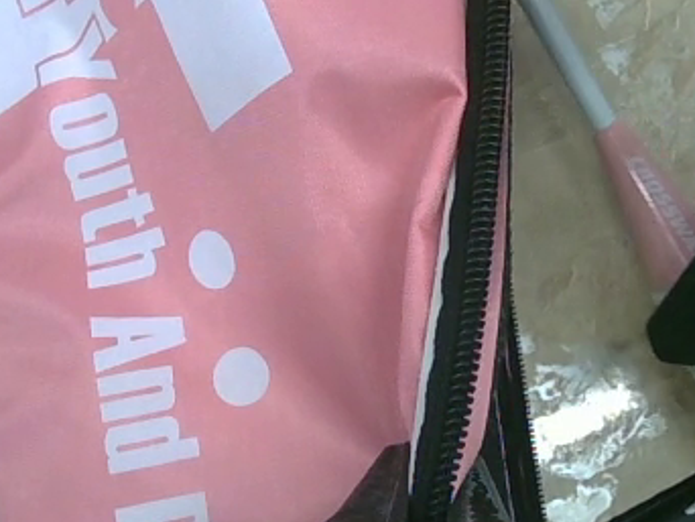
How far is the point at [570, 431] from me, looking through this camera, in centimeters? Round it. 21 cm.
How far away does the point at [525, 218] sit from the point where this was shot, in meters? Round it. 0.22 m.
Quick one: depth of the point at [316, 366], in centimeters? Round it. 15 cm.
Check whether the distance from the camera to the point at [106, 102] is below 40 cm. Yes.
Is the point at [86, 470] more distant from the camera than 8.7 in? No.
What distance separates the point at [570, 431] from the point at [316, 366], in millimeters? 101 mm.
